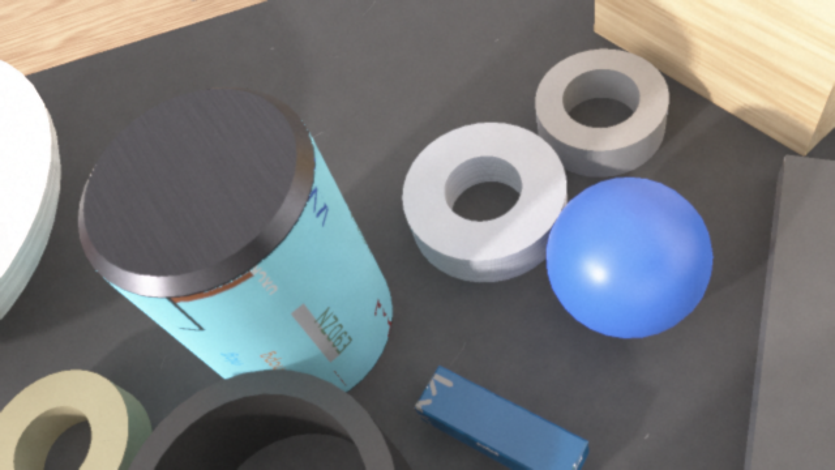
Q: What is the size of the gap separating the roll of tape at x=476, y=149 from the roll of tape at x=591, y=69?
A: 4mm
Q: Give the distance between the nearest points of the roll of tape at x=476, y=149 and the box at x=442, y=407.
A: 43mm
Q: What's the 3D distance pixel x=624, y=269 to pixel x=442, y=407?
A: 80mm
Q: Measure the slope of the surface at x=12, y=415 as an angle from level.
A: 0 degrees
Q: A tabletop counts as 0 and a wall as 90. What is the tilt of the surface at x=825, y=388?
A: 0 degrees
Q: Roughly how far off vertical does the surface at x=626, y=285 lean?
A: 41 degrees
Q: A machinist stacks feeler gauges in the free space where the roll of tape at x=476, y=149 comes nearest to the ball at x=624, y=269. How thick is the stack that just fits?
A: 6mm
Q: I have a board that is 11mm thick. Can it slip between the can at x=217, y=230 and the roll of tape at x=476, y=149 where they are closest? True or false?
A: true
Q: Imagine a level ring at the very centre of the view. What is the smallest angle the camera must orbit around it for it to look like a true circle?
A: 32 degrees
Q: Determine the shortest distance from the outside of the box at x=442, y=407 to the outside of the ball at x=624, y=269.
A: 36mm
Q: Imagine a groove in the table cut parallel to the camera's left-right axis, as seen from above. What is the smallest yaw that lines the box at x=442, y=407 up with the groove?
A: 31 degrees
